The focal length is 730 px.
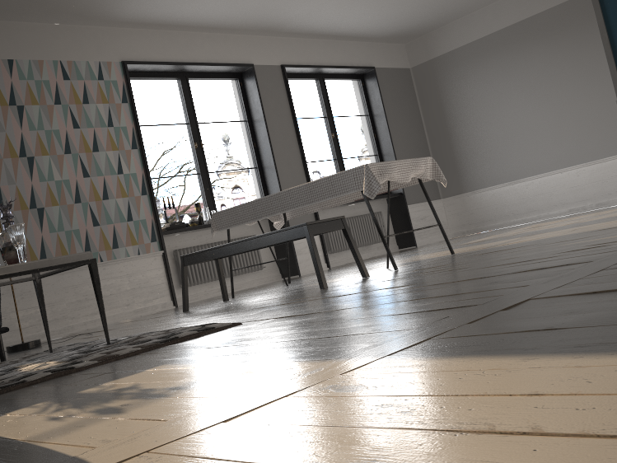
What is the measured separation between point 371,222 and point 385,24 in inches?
106

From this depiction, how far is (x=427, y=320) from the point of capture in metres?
2.07

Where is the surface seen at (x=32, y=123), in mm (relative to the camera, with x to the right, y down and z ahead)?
(-2591, -1009, 6687)

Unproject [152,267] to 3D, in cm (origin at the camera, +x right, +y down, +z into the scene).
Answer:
(-158, 36, 732)

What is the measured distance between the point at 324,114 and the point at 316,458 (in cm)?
908

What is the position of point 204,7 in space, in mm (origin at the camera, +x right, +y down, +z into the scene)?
(-1091, -2352, 7547)

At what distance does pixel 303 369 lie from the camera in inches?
66.9

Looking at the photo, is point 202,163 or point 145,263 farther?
point 202,163

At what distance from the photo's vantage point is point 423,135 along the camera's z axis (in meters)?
10.9

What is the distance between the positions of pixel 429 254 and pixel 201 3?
3439 millimetres

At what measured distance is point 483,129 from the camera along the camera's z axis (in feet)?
33.8

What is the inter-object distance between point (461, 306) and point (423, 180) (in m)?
3.70

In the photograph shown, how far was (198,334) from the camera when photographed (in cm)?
323

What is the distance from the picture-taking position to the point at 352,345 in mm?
1913

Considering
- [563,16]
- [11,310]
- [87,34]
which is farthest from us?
[563,16]

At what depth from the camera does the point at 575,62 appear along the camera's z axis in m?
9.28

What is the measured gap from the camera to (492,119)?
10.2 meters

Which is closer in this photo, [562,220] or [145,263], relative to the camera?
[145,263]

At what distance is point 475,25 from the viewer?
10154 mm

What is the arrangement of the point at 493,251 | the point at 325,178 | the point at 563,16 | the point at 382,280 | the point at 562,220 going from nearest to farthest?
1. the point at 382,280
2. the point at 493,251
3. the point at 325,178
4. the point at 562,220
5. the point at 563,16

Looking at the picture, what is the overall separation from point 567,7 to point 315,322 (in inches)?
312

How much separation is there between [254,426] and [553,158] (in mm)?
9142

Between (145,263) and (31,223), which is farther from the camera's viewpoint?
(145,263)
